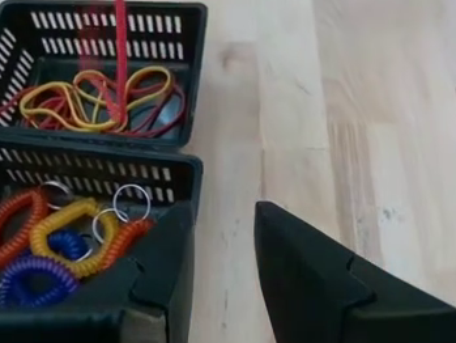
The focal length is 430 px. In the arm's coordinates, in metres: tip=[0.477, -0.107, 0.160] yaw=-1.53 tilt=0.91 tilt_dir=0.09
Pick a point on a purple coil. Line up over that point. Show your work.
Purple coil: at (15, 293)
Going straight down, the gripper lands at: (217, 321)
Gap right in the image ≈ -0.117 m
Gap up in the image ≈ 0.013 m
Image right, in the arm's axes = (cos(yaw), sin(yaw)) = (cos(-1.53), sin(-1.53)) = (0.041, -0.999)
Image up, in the arm's axes = (-sin(yaw), cos(yaw)) = (0.999, 0.041)
Move = gap right * image right + gap up * image up = -0.117 * (0.041, -0.999) + 0.013 * (0.999, 0.041) = (0.008, 0.117) m
Goal = tip + move = (0.477, -0.107) + (0.008, 0.117) = (0.485, 0.010) m
Distance to move = sqrt(0.008^2 + 0.117^2) = 0.117 m
Already lined up (within 0.02 m)? 0.117 >= 0.02, so no
